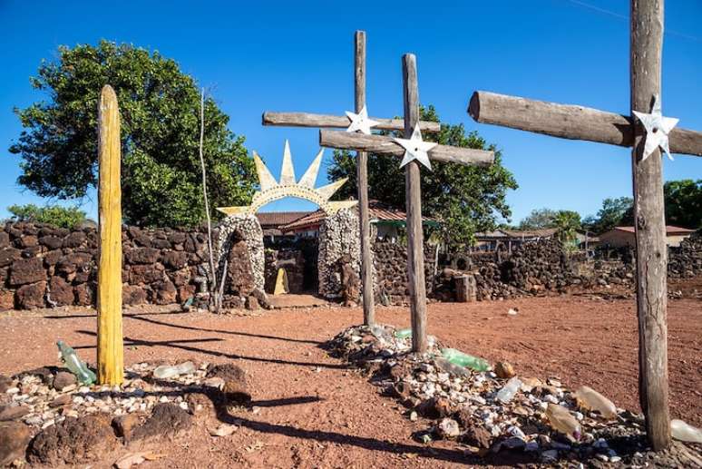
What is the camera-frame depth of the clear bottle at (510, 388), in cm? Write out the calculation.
Edge pixels: (519, 379), (499, 402)
True span across the line of sight ≈ 28.6 cm
Span in the image = √((519 − 499)² + (402 − 379)²) = 30 px
Focal length ≈ 390 px
Distance = focal length × true span ÷ span in the image = 390 × 28.6 ÷ 30 = 371.8 cm
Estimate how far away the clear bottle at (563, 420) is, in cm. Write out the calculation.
Edge pixels: (545, 409), (581, 432)
True span across the line of sight ≈ 32.5 cm
Span in the image = √((581 − 545)² + (432 − 409)²) = 43 px
Distance = focal length × true span ÷ span in the image = 390 × 32.5 ÷ 43 = 294.8 cm
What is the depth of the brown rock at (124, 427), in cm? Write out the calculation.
Edge pixels: (111, 424), (140, 424)
True span across the line of sight ≈ 23.0 cm
Span in the image = 140 − 111 = 29 px
Distance = focal length × true span ÷ span in the image = 390 × 23.0 ÷ 29 = 309.3 cm
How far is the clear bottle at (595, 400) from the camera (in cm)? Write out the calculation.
Edge pixels: (575, 391), (617, 415)
True span across the line of sight ≈ 41.3 cm
Span in the image = √((617 − 575)² + (415 − 391)²) = 48 px
Distance = focal length × true span ÷ span in the image = 390 × 41.3 ÷ 48 = 335.6 cm
